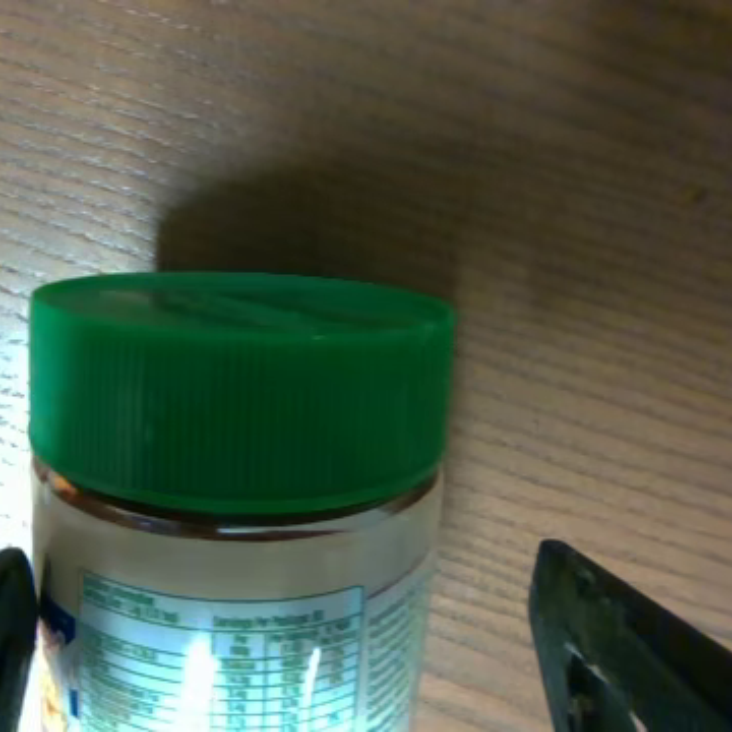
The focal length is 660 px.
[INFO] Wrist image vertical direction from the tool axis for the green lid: Up
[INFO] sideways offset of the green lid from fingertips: Left 0.4 centimeters
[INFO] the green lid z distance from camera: 7.8 centimeters
